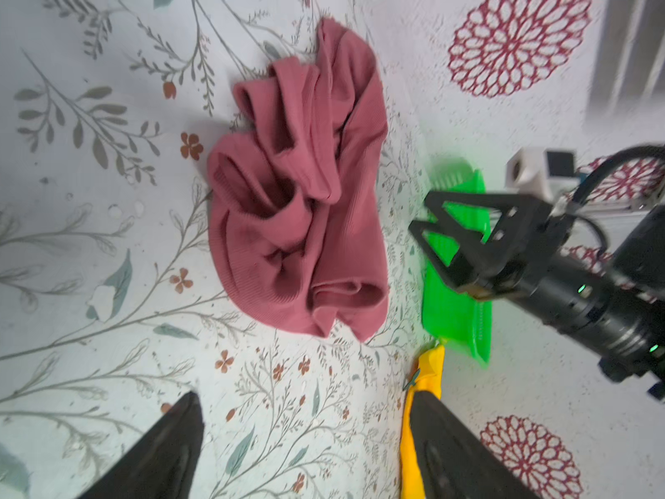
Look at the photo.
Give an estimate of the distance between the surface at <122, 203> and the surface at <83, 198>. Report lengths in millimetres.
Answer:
I'd say 16 millimetres.
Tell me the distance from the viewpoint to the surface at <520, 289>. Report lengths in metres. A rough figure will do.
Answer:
Around 0.21 metres.
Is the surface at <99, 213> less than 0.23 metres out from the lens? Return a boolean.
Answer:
True
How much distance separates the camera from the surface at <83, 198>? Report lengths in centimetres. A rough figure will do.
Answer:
It's 12 centimetres away.
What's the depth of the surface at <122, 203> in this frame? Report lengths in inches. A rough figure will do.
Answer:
Somewhere near 5 inches.
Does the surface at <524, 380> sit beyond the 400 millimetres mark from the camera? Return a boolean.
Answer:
True
